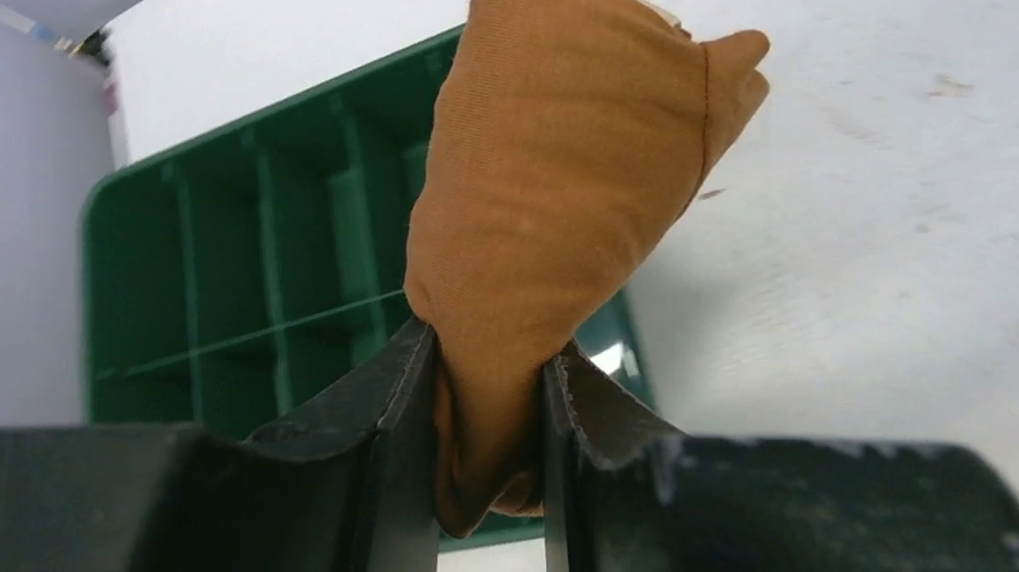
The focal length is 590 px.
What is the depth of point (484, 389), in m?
0.106
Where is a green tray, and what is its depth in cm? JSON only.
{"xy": [245, 231], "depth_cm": 39.4}
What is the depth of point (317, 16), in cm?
43.4
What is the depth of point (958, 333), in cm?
27.1
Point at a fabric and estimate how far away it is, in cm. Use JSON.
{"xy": [593, 109], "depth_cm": 10.1}
